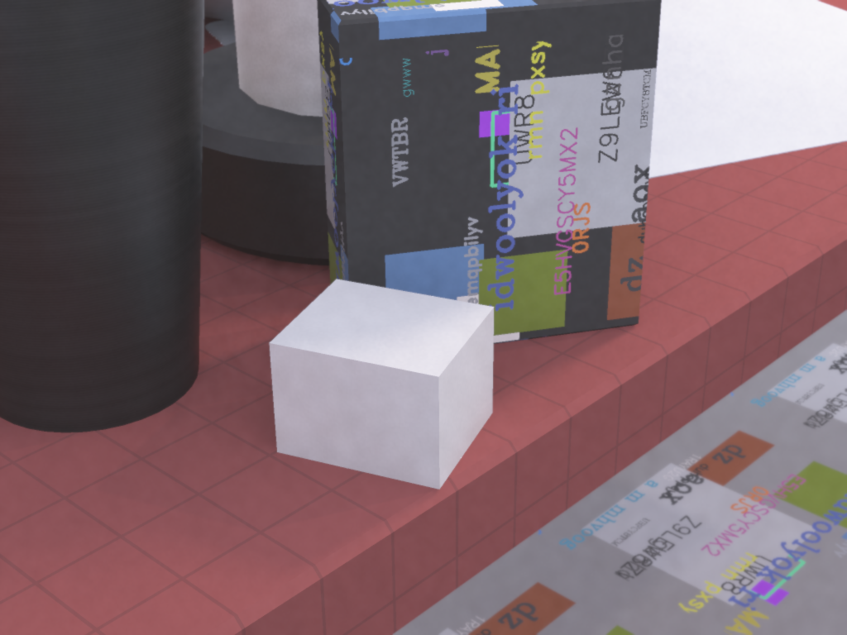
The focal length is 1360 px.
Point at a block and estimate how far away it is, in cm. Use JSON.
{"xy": [384, 381], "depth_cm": 27.2}
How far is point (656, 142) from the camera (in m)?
0.454
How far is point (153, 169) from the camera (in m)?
0.276
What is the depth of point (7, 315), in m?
0.284
